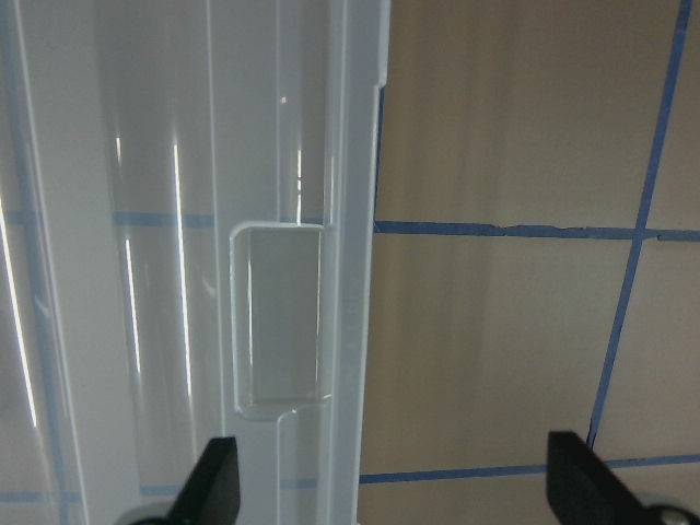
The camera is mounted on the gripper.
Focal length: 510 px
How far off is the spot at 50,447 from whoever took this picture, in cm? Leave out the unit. 41.1
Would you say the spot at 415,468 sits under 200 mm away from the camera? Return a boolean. false
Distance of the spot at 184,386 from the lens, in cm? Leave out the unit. 41.4
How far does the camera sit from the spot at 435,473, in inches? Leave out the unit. 18.9
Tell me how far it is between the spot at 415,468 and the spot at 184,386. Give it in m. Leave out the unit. 0.225
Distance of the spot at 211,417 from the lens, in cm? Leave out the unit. 42.6
